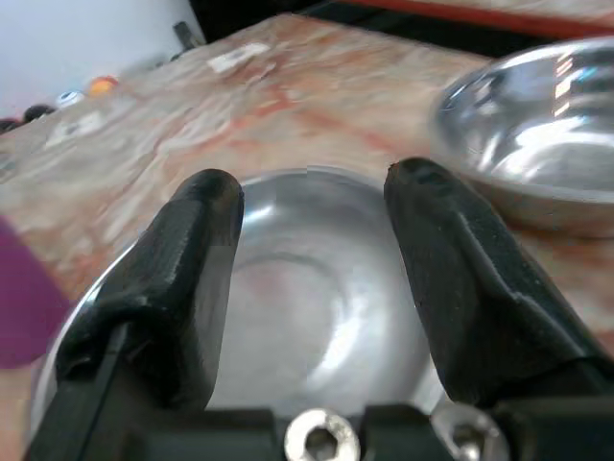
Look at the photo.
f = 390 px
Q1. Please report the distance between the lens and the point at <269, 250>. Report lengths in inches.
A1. Close to 8.8in.

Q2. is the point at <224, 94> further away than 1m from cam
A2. No.

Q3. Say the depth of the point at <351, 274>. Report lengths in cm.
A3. 18.9cm or so.

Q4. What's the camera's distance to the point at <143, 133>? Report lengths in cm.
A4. Looks like 49.2cm.

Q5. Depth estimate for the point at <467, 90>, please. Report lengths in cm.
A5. Maybe 21.5cm.

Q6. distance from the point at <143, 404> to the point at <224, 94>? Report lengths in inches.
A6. About 20.0in apart.

